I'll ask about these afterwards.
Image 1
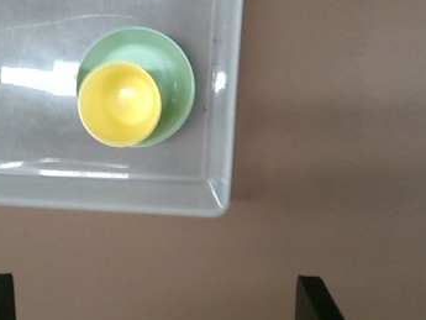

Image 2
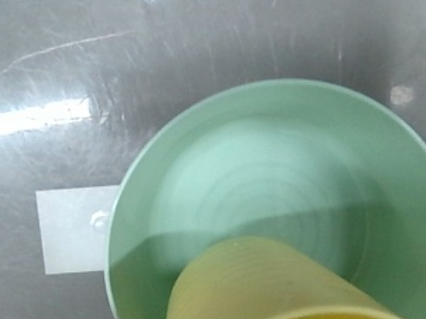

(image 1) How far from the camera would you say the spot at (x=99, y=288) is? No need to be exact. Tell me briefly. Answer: The estimated depth of the spot at (x=99, y=288) from the camera is 0.55 m.
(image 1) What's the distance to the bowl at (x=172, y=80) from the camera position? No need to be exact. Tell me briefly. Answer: The bowl at (x=172, y=80) lies at roughly 0.50 m from the camera.
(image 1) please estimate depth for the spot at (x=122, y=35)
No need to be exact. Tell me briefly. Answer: The camera is separated from the spot at (x=122, y=35) by 0.49 m.
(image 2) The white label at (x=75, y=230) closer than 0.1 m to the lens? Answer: no
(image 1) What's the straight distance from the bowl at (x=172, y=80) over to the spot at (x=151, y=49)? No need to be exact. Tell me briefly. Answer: The bowl at (x=172, y=80) and the spot at (x=151, y=49) are 0.04 m apart.
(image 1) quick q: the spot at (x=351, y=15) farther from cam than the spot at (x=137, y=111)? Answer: yes
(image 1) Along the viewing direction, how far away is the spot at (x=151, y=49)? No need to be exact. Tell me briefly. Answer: From the lens, the spot at (x=151, y=49) is about 0.51 m away.
